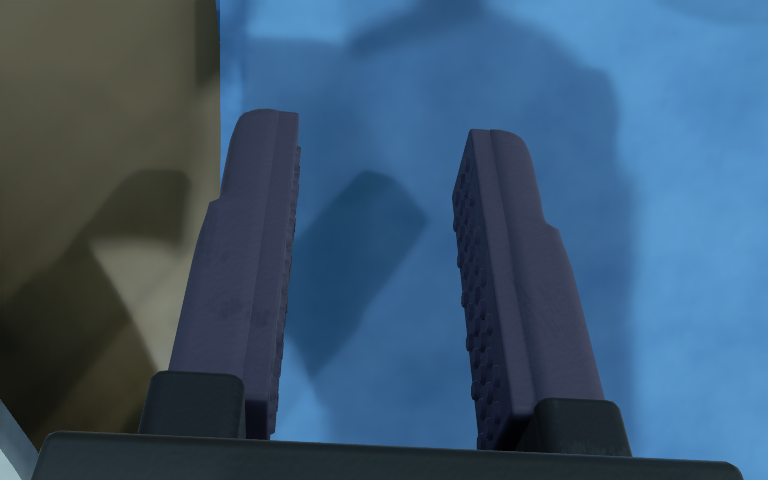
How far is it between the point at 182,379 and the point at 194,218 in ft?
0.245

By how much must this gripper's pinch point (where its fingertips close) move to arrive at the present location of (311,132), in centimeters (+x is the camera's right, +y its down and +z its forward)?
(-1.4, -0.6, 1.4)

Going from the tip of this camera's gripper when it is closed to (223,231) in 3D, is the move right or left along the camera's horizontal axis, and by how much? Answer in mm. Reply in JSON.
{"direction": "left", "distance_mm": 21}

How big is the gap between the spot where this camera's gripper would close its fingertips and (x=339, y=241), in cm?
2.4

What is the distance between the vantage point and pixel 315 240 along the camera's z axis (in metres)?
0.148

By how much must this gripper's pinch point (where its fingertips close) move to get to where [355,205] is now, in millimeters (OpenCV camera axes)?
(-5, 8, 16)

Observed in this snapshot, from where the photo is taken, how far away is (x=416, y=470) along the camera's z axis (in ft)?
0.227

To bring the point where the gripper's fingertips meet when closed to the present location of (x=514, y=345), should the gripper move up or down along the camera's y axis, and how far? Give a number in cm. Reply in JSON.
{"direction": "down", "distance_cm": 2.9}

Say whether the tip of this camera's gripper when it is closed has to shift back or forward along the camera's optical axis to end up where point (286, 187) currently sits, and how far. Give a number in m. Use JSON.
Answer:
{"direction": "back", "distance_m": 0.021}

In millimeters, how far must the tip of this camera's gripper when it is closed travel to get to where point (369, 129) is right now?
15

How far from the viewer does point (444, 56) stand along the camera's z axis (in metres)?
0.142

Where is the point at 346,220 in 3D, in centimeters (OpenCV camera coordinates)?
(-0.8, -0.4, 14.6)

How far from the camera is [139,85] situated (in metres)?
0.145

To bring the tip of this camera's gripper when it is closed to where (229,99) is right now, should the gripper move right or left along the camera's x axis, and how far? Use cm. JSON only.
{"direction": "left", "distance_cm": 2.9}

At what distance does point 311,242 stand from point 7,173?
0.205 ft

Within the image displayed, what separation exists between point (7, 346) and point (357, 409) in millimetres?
75

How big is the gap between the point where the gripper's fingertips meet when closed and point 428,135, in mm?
20

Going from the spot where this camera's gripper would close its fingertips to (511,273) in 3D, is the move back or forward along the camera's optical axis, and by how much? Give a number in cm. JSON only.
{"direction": "back", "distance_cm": 2.7}

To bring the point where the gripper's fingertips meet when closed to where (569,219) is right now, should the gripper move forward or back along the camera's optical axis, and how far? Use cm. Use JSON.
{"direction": "forward", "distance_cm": 2.3}

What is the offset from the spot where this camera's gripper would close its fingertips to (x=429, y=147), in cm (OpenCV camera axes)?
(1.0, -0.4, 1.7)
